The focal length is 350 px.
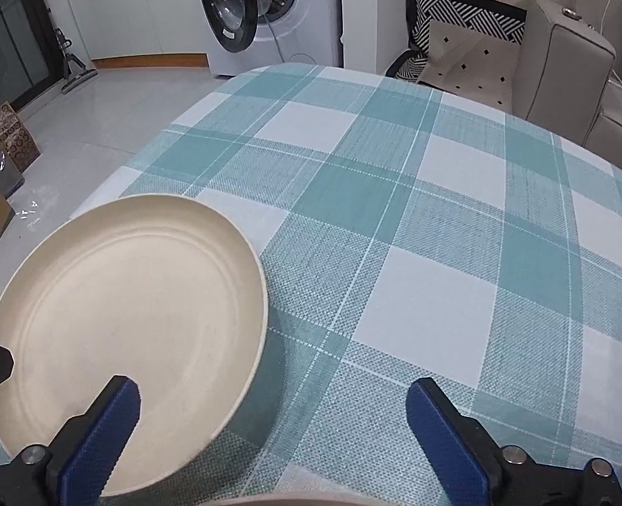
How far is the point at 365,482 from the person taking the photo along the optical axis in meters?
0.140

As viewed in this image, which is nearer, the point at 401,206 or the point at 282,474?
the point at 282,474

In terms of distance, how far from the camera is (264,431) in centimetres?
15.6

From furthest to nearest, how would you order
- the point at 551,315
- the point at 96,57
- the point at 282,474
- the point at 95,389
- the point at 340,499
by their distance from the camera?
1. the point at 96,57
2. the point at 551,315
3. the point at 95,389
4. the point at 282,474
5. the point at 340,499

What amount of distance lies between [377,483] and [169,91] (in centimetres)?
171.9

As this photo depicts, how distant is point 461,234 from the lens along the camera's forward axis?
0.233 m

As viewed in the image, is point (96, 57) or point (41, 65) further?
point (96, 57)

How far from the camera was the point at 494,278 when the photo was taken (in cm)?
21.0

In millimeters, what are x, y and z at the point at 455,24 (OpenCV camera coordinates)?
(672, -1035, 1247)

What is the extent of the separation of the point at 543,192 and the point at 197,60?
1.770 meters

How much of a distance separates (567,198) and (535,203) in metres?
0.048

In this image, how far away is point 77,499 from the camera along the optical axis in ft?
0.166

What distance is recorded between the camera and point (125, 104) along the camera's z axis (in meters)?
1.425

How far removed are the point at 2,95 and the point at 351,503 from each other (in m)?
2.500

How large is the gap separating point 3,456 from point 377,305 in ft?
0.859

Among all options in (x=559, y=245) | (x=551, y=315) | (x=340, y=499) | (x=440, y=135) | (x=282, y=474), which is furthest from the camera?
(x=440, y=135)

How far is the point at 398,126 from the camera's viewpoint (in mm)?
318

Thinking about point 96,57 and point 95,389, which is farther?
point 96,57

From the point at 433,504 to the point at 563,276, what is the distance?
0.590ft

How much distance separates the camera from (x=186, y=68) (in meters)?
1.616

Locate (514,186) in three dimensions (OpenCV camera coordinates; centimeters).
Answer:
(17.8, -6.1, 26.7)

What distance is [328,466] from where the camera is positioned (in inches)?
5.71

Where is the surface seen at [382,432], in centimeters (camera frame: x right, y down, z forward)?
(3.7, 8.7, 15.5)
